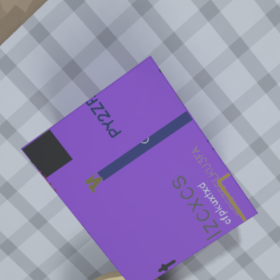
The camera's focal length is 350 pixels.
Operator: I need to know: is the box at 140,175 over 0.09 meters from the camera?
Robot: Yes.
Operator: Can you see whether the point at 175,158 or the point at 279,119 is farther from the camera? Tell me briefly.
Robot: The point at 279,119, by depth.
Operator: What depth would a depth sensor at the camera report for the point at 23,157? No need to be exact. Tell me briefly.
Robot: Estimated at 0.29 meters.
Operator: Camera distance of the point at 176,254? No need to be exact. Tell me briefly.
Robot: 0.21 meters or so.
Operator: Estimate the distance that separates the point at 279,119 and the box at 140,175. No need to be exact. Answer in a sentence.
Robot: I get 0.14 meters.
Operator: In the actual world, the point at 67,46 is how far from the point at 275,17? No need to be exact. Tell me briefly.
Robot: ~0.16 meters
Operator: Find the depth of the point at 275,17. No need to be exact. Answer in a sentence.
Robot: The point at 275,17 sits about 0.26 meters away.
